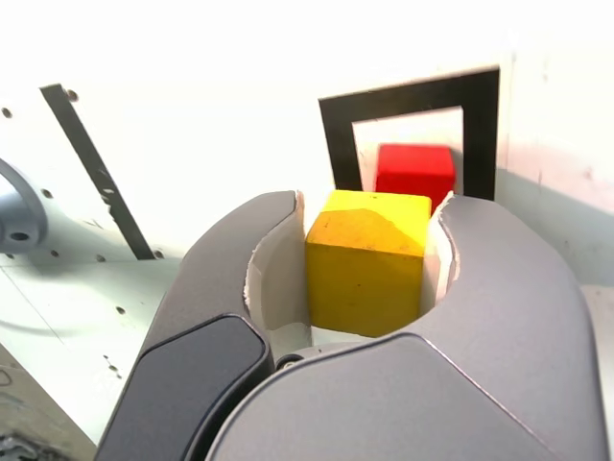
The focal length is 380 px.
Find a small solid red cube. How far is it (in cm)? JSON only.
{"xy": [410, 168], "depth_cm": 19.4}
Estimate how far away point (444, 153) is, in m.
0.210
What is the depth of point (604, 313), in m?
0.258
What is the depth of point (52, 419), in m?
2.428
